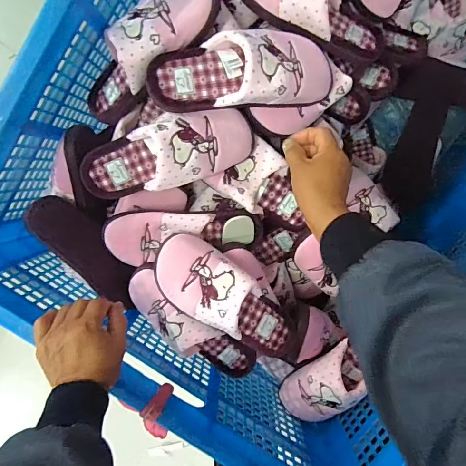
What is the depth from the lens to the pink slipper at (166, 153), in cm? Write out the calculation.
Edges: (81, 181), (251, 128)
Actual span across the line of sight ≈ 24.7 cm
Apparent span = √((251 − 81)² + (181 − 128)²) = 178 px
Focal length ≈ 360 px
Distance from the camera = focal length × actual span / apparent span = 360 × 24.7 / 178 = 50.0 cm
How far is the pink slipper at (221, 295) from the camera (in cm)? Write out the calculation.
Edges: (160, 251), (285, 345)
Actual span across the line of sight ≈ 23.8 cm
Apparent span = √((285 − 160)² + (345 − 251)²) = 156 px
Distance from the camera = focal length × actual span / apparent span = 360 × 23.8 / 156 = 54.9 cm
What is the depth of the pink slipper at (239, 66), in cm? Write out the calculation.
Edges: (147, 75), (330, 64)
Actual span across the line of sight ≈ 23.8 cm
Apparent span = √((330 − 147)² + (75 − 64)²) = 183 px
Distance from the camera = focal length × actual span / apparent span = 360 × 23.8 / 183 = 46.8 cm
